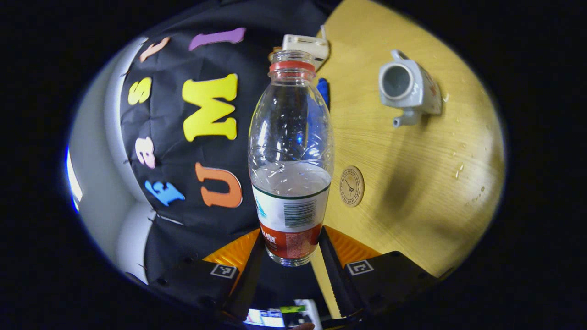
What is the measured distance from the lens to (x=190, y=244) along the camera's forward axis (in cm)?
71.5

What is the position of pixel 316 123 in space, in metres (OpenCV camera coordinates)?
(0.014, -0.029, 0.080)

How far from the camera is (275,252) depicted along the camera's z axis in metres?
0.114

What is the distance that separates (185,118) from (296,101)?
70.4cm

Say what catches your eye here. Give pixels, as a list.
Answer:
- water bottle [291, 156]
- open teapot [407, 91]

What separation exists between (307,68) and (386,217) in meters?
0.235

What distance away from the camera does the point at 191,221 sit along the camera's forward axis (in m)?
0.727

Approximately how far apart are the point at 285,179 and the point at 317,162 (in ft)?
0.072

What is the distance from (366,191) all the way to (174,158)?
0.852m

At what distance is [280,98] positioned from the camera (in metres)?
0.076

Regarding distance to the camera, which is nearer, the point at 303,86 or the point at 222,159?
the point at 303,86

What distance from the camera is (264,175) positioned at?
8.6 centimetres

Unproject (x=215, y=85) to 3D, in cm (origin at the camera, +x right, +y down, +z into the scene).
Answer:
(-34.2, -41.3, 48.4)

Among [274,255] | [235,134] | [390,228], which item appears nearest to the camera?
[274,255]

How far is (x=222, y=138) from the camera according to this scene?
58.3cm

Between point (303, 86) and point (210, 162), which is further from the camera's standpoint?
point (210, 162)

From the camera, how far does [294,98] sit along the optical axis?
7.6cm

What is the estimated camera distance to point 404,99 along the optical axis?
9.4 cm
